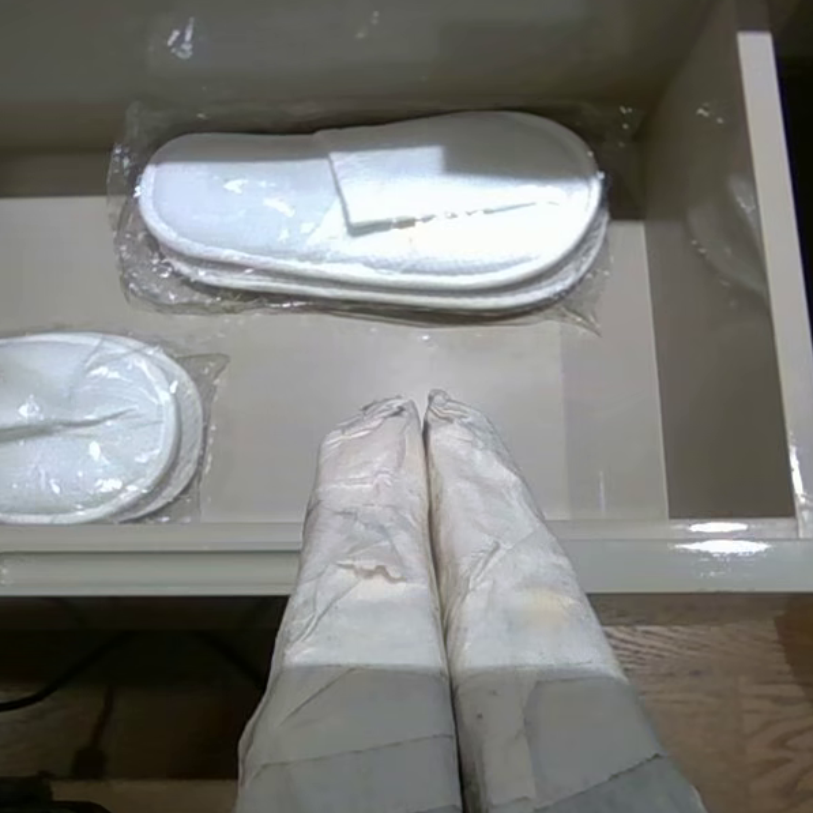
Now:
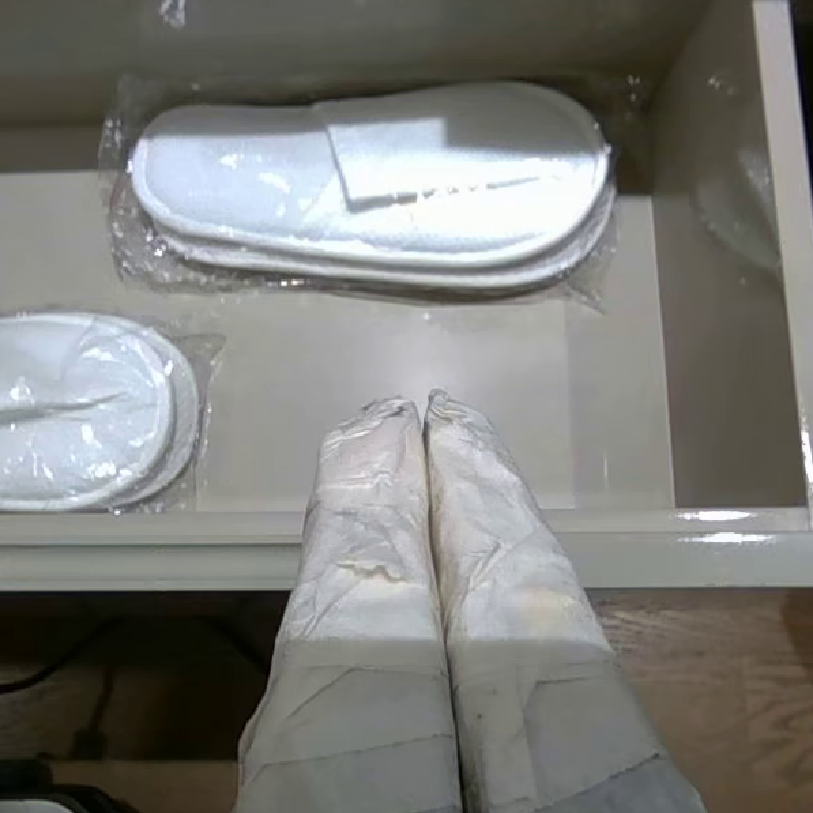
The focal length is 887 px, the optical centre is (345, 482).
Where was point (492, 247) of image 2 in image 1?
[489, 269]
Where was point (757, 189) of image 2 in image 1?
[745, 215]
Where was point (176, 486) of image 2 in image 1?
[180, 502]
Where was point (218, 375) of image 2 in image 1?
[222, 393]
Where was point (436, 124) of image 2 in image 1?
[434, 151]
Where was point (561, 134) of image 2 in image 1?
[556, 161]
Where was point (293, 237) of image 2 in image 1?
[295, 260]
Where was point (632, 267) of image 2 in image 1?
[625, 290]
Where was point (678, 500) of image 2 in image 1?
[672, 512]
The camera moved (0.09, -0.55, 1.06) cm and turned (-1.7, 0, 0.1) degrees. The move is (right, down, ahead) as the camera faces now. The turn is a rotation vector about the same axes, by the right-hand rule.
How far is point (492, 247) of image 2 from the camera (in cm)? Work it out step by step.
Same point in image 1: (489, 269)
Lens distortion: small
Corrected for the turn = (489, 269) rotated by (1.7, 0, -0.1) degrees = (490, 241)
Disparity in y = 241 − 247 = -6 px, too small to triangulate
Depth by eye ≈ 49.0 cm
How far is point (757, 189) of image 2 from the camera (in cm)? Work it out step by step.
Same point in image 1: (745, 215)
Lens distortion: small
Corrected for the turn = (745, 215) rotated by (1.7, 0, -0.1) degrees = (748, 185)
Disparity in x = 748 − 757 = -9 px, too small to triangulate
Depth by eye ≈ 37.7 cm
